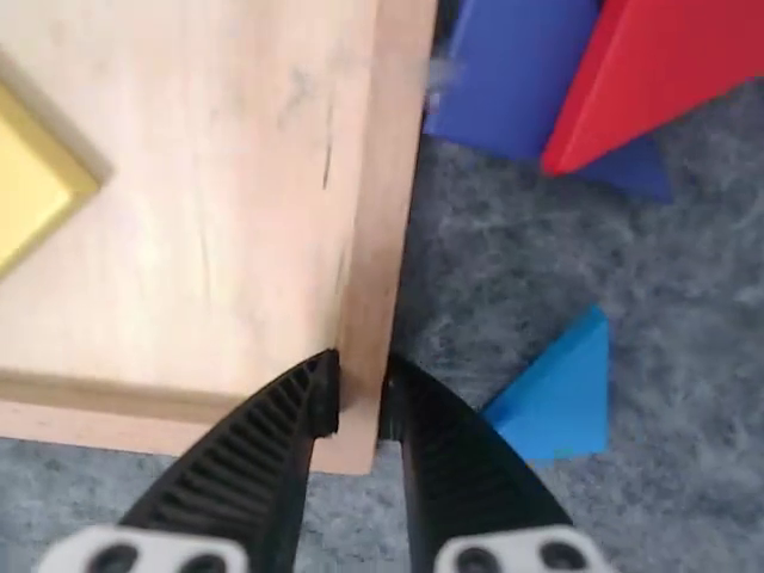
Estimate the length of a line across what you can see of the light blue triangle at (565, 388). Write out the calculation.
Physical size ≈ 2.3 cm
Edge pixels: (536, 358), (607, 432)
Size in pixels = √((607 − 536)² + (432 − 358)²) = 103 px
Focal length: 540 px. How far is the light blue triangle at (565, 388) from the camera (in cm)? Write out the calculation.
Distance from the camera = focal length × physical size ÷ size in pixels = 540 × 2.3 ÷ 103 = 12.1 cm
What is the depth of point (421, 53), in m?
0.100
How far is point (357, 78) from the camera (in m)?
0.111
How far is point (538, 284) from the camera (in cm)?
11.7
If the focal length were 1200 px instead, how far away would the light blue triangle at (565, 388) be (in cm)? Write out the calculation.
Distance from the camera = focal length × physical size ÷ size in pixels = 1200 × 2.3 ÷ 103 = 26.8 cm
